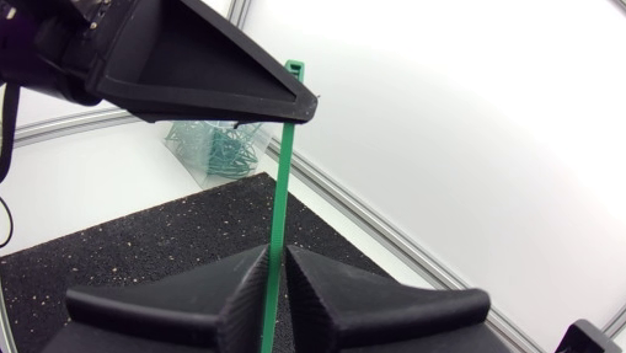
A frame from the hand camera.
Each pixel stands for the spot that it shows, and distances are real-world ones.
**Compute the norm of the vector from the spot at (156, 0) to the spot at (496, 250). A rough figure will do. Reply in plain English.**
65 centimeters or so.

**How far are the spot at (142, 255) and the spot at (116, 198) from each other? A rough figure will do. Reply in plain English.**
Just about 15 centimeters.

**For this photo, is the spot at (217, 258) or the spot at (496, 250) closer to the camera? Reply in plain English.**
I'd say the spot at (217, 258).

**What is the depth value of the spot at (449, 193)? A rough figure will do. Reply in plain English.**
54 centimeters or so.

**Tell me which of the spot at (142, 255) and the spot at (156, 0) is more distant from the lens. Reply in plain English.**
Probably the spot at (142, 255).

